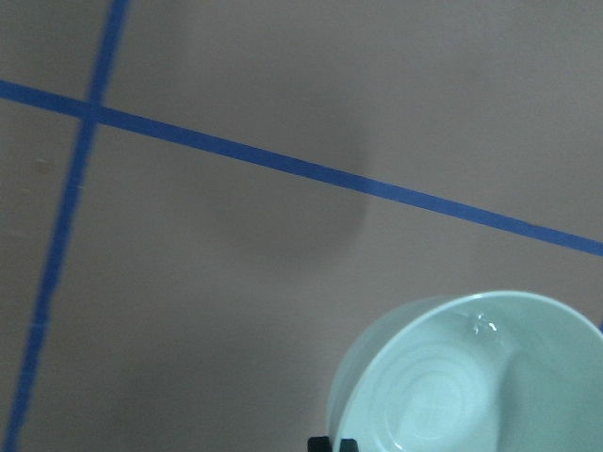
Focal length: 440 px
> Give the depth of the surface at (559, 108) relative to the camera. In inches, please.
Its depth is about 11.6 in.
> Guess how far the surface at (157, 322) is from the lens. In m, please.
Looks like 0.282 m.
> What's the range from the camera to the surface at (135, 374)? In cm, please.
Approximately 28.7 cm.
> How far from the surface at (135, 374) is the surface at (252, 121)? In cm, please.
Somewhere around 18.1 cm.
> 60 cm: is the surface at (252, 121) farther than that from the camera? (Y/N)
N
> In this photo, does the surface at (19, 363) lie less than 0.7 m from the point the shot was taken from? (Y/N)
Y
